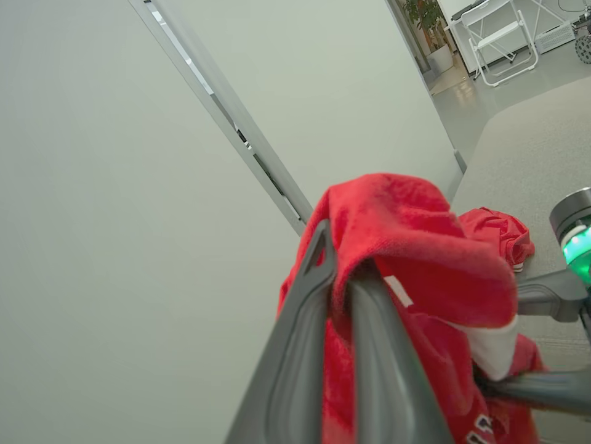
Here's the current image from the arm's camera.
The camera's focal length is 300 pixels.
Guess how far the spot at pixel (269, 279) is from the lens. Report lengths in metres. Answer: Approx. 0.64 metres
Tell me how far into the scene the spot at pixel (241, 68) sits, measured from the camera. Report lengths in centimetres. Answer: Approx. 68 centimetres
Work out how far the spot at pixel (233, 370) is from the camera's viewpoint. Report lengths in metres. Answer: Approx. 0.55 metres
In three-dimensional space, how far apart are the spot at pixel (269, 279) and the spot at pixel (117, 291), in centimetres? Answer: Approx. 27 centimetres
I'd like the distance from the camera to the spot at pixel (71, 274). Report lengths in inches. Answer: Approx. 17 inches
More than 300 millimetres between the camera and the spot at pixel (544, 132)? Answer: Yep
